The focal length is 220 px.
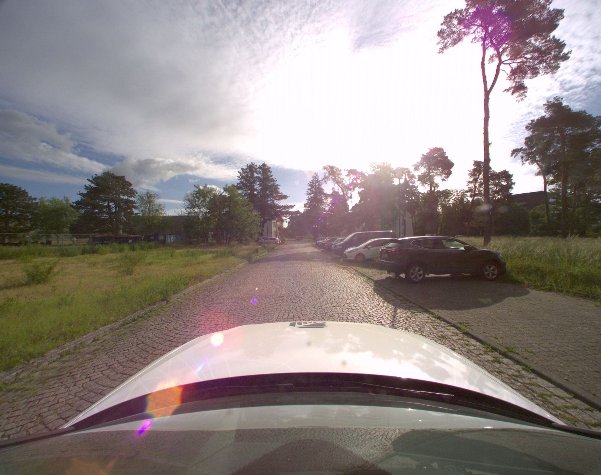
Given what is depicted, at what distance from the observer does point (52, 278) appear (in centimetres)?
777

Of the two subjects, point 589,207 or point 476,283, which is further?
point 589,207

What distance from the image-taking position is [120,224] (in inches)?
2301

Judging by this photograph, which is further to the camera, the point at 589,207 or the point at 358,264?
the point at 589,207

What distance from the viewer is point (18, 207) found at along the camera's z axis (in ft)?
197

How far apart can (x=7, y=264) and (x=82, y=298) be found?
13.7m

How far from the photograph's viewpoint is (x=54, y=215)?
194ft

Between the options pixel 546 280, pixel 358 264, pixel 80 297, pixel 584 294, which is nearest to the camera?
pixel 80 297

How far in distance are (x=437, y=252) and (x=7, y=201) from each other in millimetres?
103279

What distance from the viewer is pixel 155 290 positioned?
5.99 m

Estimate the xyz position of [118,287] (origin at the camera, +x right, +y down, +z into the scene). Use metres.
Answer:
(-5.61, 1.51, 6.76)

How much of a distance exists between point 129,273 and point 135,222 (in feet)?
209

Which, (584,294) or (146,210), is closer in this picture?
(584,294)

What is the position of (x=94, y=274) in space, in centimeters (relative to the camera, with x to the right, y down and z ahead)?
(-882, 157, 946)

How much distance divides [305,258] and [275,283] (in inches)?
352

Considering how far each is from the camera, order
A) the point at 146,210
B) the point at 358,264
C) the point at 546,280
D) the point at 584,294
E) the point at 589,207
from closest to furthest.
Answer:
the point at 584,294, the point at 546,280, the point at 358,264, the point at 146,210, the point at 589,207

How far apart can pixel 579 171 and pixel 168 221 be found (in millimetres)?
90163

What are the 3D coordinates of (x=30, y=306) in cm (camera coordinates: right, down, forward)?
(-590, 150, 483)

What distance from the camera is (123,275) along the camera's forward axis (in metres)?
9.31

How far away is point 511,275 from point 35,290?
15.2m

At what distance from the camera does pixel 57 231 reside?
58.9m

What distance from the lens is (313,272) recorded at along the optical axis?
9.42 m

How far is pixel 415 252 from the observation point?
25.0ft
